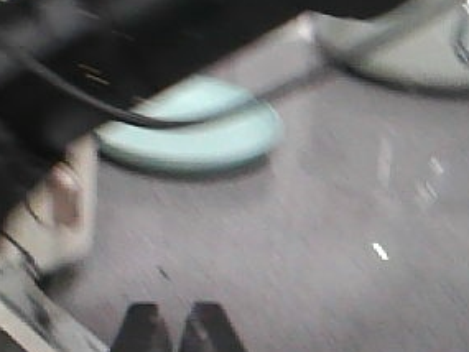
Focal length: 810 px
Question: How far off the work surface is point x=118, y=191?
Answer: Its height is 0 mm.

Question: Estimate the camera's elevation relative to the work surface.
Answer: The camera is at 311 mm.

